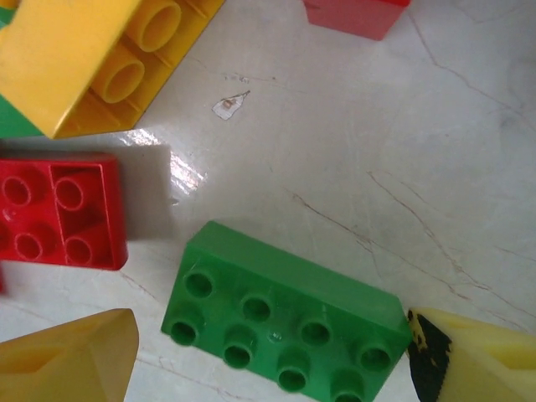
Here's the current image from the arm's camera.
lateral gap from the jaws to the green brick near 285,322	4 mm to the right
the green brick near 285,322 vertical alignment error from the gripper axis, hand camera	5 mm up
